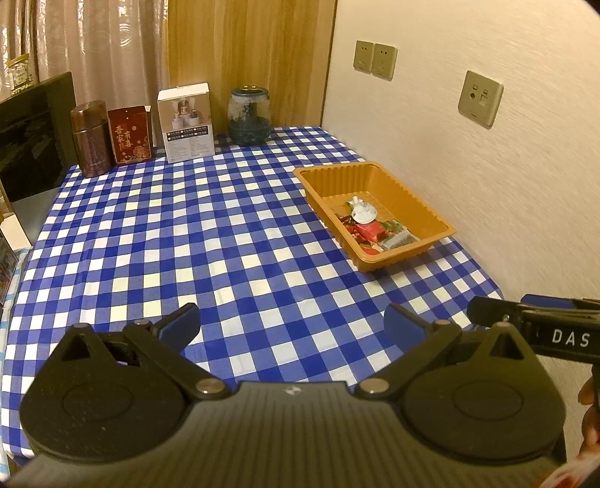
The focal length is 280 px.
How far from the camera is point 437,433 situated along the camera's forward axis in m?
0.040

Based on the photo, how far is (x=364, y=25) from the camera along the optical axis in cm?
58.4

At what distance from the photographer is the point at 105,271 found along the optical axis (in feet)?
1.283

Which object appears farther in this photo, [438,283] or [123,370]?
[438,283]

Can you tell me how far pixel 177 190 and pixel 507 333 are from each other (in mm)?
628

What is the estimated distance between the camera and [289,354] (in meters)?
0.326

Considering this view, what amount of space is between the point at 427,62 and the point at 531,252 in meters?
0.428

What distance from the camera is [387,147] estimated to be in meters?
0.658

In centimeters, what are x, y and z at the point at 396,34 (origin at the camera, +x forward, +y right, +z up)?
(50.3, 24.8, 48.3)

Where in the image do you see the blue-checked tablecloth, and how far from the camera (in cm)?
(187, 244), 46.2 cm

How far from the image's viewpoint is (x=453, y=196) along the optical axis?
0.499m

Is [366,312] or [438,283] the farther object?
[438,283]

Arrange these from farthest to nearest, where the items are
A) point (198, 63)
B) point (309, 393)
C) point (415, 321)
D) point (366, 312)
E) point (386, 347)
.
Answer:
point (198, 63)
point (366, 312)
point (386, 347)
point (415, 321)
point (309, 393)

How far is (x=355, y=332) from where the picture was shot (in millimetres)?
354

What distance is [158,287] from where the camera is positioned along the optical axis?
15.20 inches

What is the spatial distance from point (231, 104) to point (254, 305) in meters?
0.565

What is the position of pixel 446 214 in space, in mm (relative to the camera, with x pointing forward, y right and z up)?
(528, 327, 49)

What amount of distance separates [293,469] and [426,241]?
0.430 meters
